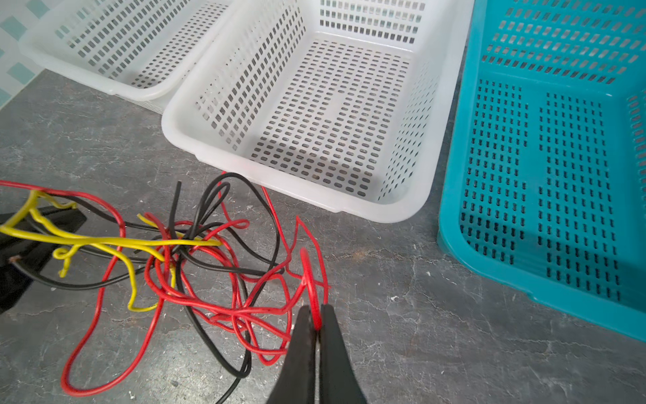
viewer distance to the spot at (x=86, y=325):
26 cm
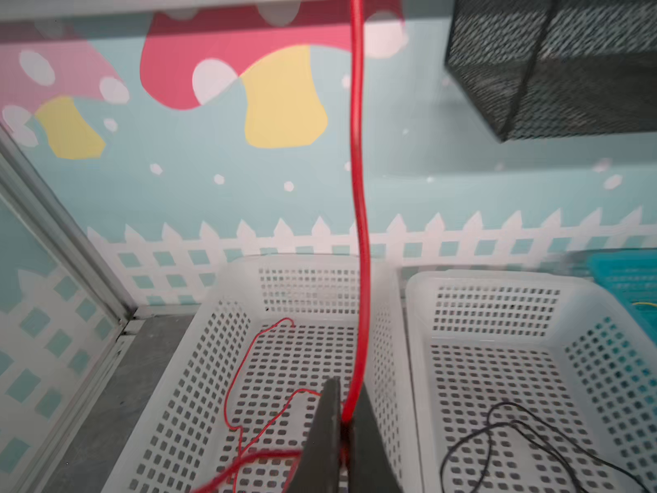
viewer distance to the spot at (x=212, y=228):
44 cm
